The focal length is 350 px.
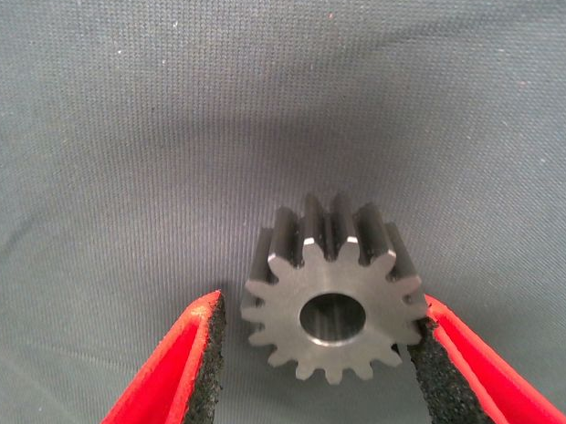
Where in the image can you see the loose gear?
(332,299)

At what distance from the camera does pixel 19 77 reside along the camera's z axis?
0.273ft

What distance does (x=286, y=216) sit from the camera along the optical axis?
89 mm

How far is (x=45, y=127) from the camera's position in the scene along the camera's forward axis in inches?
3.46

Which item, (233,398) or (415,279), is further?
(233,398)

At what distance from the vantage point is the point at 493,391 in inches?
2.59

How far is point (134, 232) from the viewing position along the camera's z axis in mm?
99

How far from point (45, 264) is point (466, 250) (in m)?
0.123

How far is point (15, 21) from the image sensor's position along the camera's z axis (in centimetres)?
7.8

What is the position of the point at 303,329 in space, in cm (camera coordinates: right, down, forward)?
(0.5, 2.7, 8.0)

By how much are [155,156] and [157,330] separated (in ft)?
0.196

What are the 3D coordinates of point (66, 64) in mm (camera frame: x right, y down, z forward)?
(-50, -34, 81)

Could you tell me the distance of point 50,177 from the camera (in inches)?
3.69

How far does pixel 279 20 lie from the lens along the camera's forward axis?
0.074 metres

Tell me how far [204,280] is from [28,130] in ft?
0.199

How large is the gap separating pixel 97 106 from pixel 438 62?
3.11 inches

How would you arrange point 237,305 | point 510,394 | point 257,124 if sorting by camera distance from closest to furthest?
point 510,394 < point 257,124 < point 237,305

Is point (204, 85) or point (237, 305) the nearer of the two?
point (204, 85)
